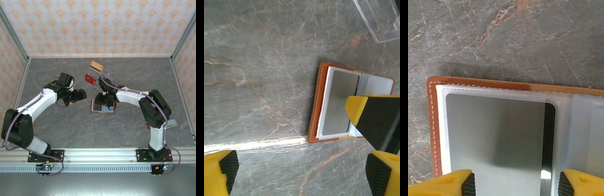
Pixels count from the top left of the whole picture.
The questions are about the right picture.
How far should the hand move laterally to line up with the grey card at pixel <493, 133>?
left by 0.4 inches
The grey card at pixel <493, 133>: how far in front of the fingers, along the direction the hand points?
0.5 inches
